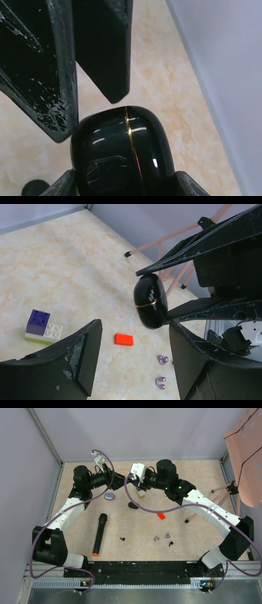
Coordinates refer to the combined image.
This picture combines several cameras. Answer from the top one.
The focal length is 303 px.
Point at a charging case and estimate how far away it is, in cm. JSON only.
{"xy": [124, 165], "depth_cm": 12.7}
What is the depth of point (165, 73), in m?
0.59
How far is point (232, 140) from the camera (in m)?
0.61
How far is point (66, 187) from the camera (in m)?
0.12
